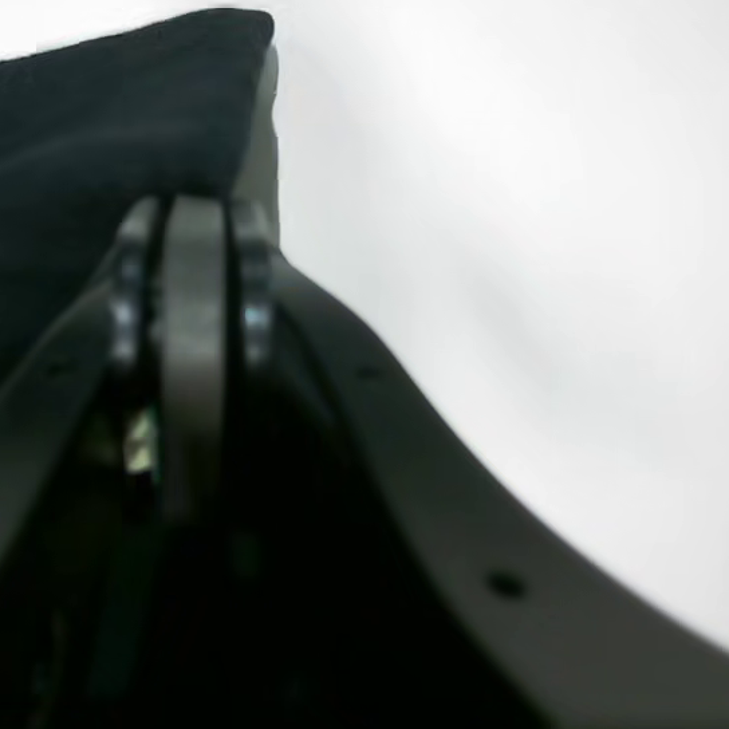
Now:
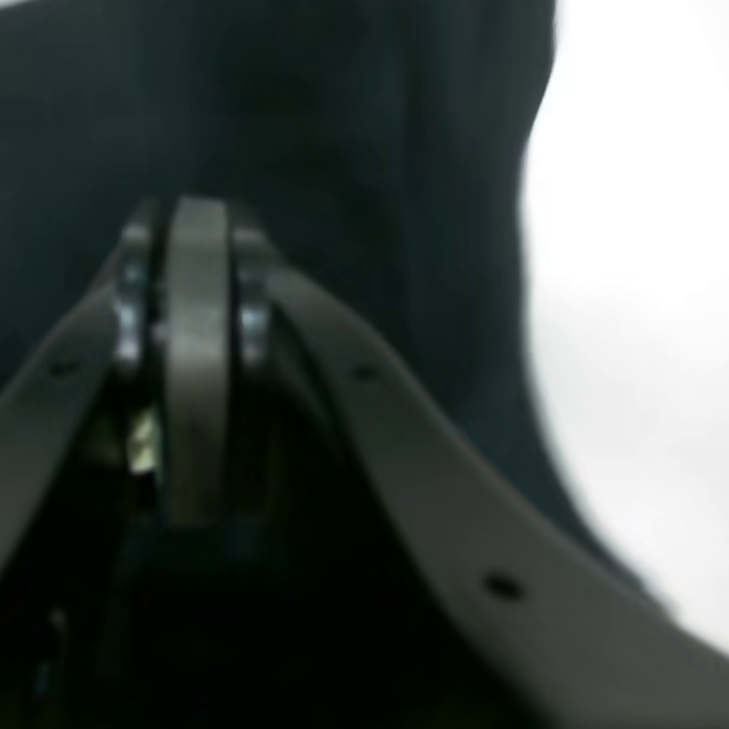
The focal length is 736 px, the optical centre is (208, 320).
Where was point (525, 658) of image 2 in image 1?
on the gripper
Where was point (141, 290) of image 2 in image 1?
on the gripper
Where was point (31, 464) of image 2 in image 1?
on the gripper
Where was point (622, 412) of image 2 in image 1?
out of view
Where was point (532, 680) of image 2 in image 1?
on the gripper
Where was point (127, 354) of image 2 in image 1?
on the gripper
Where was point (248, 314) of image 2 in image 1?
on the gripper
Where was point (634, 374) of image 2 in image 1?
out of view
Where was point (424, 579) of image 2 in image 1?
on the gripper
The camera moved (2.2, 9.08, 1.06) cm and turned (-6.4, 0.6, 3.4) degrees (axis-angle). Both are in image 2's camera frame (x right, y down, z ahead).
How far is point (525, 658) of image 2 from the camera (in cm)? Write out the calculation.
Same point in image 1: it moves with the camera, so can't triangulate
Depth ~ 5.0 cm
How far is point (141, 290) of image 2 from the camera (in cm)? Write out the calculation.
Same point in image 1: it moves with the camera, so can't triangulate
Depth ~ 10.0 cm
